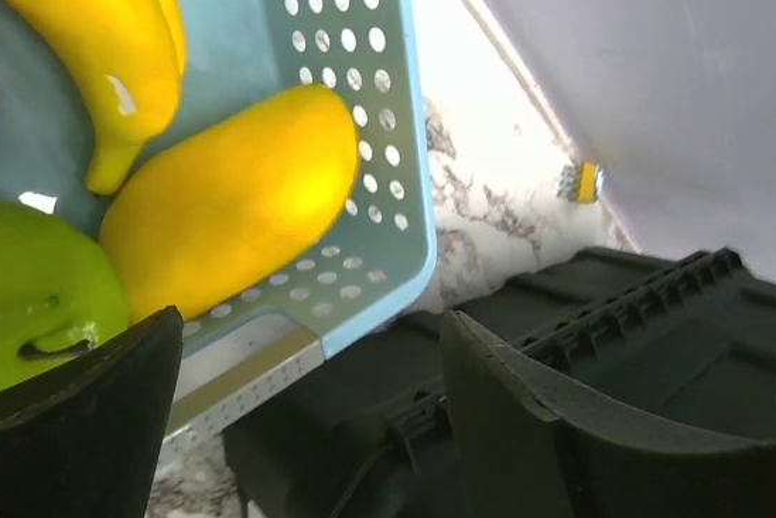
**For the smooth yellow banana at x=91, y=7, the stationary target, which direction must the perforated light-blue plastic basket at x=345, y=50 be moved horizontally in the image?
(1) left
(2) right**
1

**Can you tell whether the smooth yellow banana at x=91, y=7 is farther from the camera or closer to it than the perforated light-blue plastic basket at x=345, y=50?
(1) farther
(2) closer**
2

